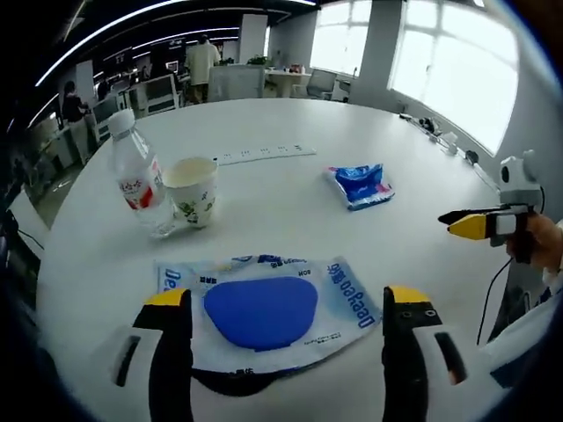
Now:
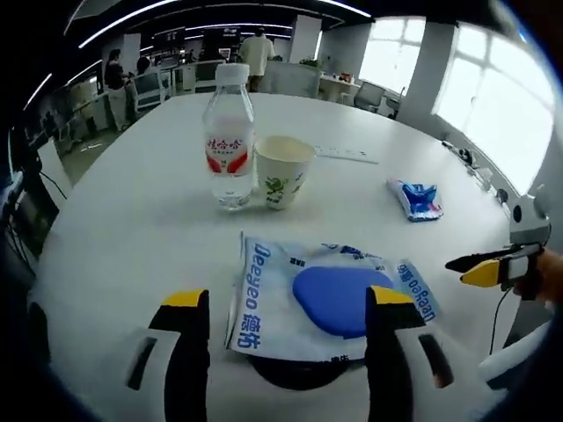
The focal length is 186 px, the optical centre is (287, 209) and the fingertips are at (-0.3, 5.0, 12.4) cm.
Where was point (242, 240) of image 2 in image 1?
[155, 268]
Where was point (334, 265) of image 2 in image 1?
[248, 277]
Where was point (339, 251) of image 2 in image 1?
[255, 261]
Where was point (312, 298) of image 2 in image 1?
[221, 314]
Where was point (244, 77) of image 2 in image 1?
[131, 121]
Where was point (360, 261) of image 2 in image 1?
[278, 269]
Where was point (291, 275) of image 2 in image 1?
[201, 294]
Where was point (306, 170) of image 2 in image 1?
[212, 187]
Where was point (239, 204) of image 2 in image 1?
[166, 230]
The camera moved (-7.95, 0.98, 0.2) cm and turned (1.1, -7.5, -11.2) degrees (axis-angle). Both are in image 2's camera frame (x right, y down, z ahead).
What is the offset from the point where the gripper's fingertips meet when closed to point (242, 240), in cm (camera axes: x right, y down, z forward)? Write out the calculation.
Same point in image 1: (155, 268)
Lens distortion: too large to triangulate
Estimated depth ≈ 15.8 cm
Right of the camera ≈ -4.0 cm
Down from the camera ≈ 2.7 cm
From the fingertips = (right, down, depth) − fingertips = (-4.0, 2.7, 15.8) − (-0.3, 5.0, 12.4) = (-3.7, -2.3, 3.4) cm
Between the fingers? no
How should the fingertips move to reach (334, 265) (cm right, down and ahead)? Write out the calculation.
Same point in image 1: (248, 277)
Lens distortion: too large to triangulate
Estimated depth ≈ 18.1 cm
Right of the camera ≈ 4.9 cm
Down from the camera ≈ 5.8 cm
From the fingertips = (right, down, depth) − fingertips = (4.9, 5.8, 18.1) − (-0.3, 5.0, 12.4) = (5.2, 0.8, 5.7) cm
Between the fingers? no
